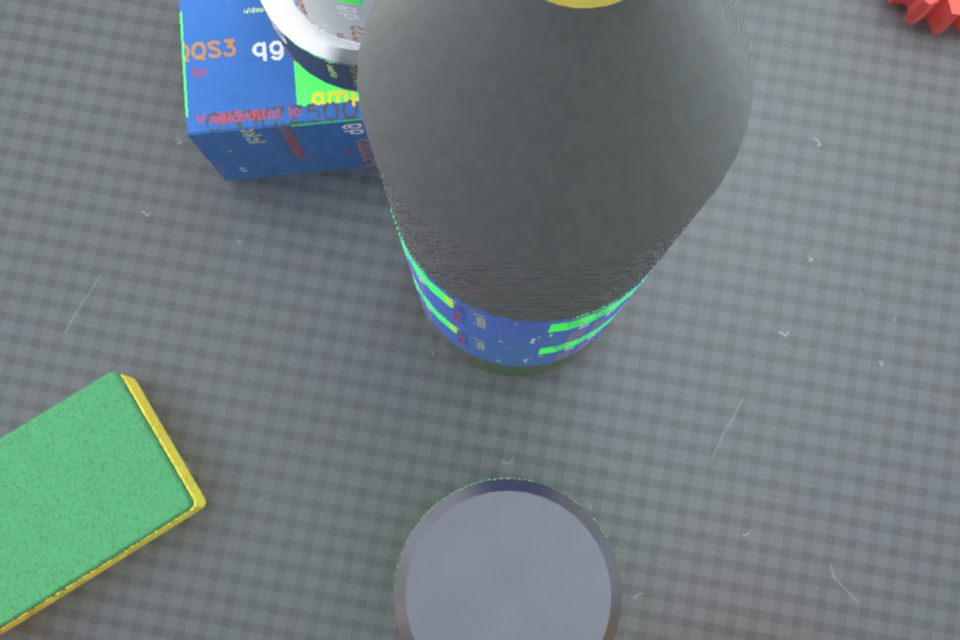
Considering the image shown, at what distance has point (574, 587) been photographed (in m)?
0.331

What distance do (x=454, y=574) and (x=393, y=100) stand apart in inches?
6.84

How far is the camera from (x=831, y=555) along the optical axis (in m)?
0.440

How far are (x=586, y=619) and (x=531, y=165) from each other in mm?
182

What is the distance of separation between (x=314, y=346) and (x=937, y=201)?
0.286 metres

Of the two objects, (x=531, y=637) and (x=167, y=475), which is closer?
(x=531, y=637)

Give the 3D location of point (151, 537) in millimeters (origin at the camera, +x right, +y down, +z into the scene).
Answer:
(-137, 91, 431)

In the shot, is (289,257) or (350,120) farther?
(289,257)

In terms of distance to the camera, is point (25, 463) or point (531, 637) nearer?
point (531, 637)

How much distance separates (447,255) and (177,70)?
281mm

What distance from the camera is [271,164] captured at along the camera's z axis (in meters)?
0.449

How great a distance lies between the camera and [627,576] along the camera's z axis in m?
0.439

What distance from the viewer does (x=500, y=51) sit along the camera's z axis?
182 millimetres

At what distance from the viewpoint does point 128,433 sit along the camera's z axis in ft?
1.389

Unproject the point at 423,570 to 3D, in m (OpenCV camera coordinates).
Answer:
(-0.018, 0.080, 0.332)

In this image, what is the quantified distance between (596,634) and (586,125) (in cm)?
19.5

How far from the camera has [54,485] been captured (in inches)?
16.54

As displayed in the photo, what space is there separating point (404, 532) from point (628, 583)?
98 mm

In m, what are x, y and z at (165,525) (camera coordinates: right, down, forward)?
(-0.129, 0.085, 0.425)

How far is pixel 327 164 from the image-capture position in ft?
1.497

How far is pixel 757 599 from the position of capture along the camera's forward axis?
17.21 inches

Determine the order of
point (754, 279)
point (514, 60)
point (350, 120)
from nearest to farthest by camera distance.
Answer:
point (514, 60) < point (350, 120) < point (754, 279)

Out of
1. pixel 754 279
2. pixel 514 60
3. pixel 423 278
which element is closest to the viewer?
pixel 514 60
